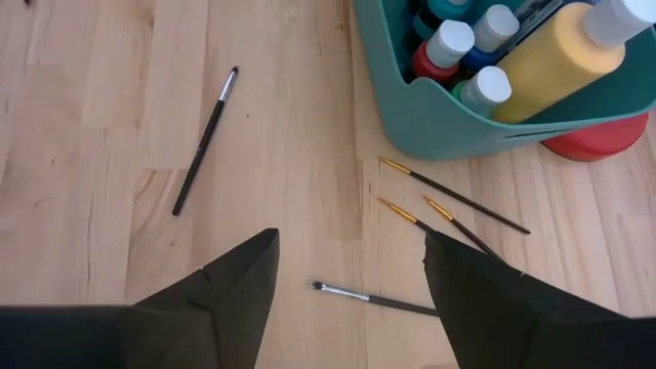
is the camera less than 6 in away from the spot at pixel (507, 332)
yes
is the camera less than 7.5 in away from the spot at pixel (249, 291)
yes
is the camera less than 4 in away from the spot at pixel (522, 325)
yes
